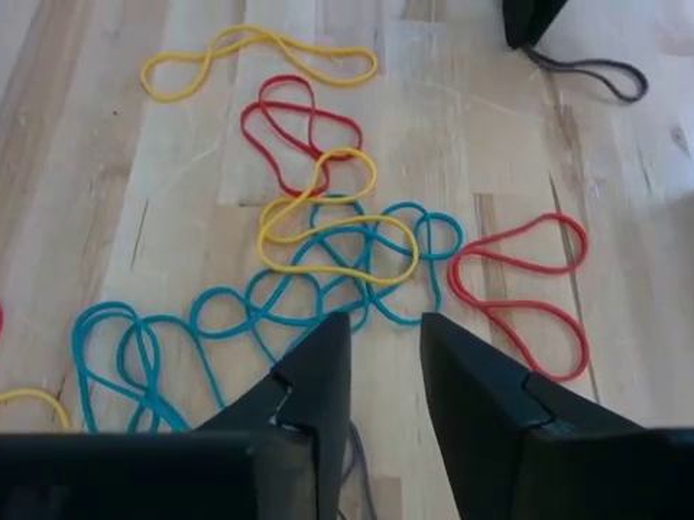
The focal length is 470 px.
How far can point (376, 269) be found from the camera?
225 millimetres

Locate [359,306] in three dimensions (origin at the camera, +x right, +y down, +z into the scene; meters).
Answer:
(0.006, 0.021, 0.215)

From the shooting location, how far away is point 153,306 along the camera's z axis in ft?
0.69

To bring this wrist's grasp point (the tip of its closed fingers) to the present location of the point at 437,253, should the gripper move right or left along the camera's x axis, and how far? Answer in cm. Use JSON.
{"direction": "right", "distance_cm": 3.2}

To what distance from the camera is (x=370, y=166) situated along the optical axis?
0.811 feet

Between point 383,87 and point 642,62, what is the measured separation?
16.9 centimetres

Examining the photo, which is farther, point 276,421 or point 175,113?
point 175,113

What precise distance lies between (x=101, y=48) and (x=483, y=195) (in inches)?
9.21

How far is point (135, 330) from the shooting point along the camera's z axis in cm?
20.6

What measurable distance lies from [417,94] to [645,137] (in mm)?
134

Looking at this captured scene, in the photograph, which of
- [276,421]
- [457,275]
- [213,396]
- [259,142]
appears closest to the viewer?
[276,421]

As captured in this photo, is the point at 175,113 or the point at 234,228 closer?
the point at 234,228

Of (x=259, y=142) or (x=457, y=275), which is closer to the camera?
(x=457, y=275)

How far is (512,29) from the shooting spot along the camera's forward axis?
0.975 feet

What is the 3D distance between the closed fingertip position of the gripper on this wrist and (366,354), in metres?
0.10

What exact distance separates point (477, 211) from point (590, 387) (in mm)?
97

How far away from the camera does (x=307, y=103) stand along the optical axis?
26.4 centimetres

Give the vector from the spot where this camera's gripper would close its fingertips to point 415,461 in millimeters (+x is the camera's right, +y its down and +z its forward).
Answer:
(16, 64, 82)

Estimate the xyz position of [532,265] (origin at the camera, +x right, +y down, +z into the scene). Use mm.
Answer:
(91, 2, 229)

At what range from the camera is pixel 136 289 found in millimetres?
215

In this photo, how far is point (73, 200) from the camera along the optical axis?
0.23 meters

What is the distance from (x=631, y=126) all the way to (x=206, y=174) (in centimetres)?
24.2

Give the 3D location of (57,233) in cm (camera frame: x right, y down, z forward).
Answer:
(-13.7, -1.3, 22.4)

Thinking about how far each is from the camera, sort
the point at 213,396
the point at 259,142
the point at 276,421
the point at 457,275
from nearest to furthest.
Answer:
1. the point at 276,421
2. the point at 213,396
3. the point at 457,275
4. the point at 259,142

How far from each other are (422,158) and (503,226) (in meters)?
0.06

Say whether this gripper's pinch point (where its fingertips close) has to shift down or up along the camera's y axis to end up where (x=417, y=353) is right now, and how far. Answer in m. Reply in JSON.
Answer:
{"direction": "down", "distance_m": 0.024}

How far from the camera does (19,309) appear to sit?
20.8cm
